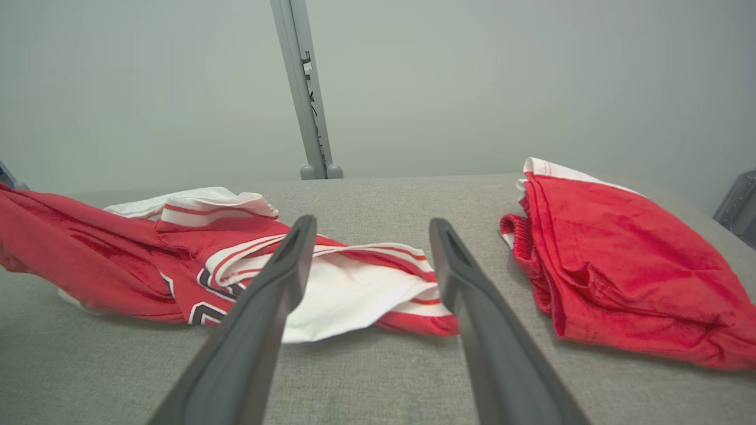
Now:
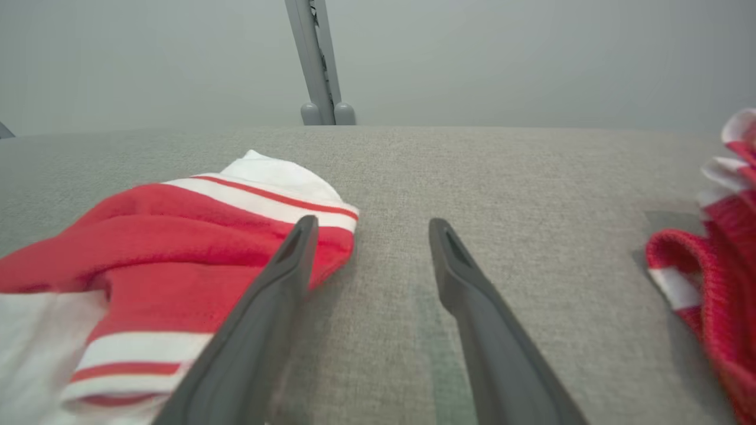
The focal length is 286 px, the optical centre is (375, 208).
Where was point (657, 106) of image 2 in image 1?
[562, 156]
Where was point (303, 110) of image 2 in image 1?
[302, 170]
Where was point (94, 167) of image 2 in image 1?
hidden
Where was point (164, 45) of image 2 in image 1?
[193, 123]
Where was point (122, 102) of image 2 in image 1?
[148, 166]
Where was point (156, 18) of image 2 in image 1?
[191, 103]
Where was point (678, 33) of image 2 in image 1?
[564, 108]
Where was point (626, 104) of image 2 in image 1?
[541, 156]
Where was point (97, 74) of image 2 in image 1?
[129, 144]
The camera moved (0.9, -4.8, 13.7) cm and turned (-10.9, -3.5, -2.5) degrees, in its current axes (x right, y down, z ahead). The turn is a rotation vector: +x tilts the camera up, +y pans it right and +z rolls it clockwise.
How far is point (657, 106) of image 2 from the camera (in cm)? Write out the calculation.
In image 1: (562, 156)
Lens distortion: too large to triangulate
Depth ~ 45.3 cm
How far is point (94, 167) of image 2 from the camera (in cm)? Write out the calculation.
In image 1: hidden, so can't triangulate
Depth ~ 24.3 cm
